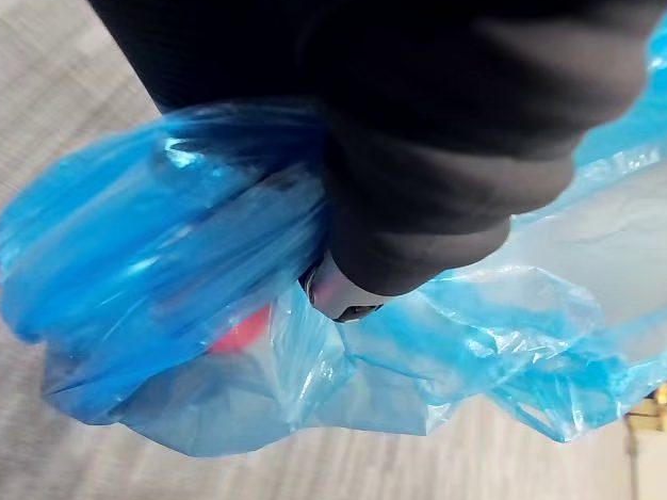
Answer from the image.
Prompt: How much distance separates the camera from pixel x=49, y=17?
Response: 54.8 cm

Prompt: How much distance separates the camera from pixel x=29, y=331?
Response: 9.3 cm

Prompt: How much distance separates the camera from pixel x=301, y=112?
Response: 7.9 cm

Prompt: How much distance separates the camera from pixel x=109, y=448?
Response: 50.2 cm

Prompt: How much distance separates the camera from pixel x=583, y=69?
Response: 4.1 cm

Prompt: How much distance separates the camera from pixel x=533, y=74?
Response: 4.1 cm

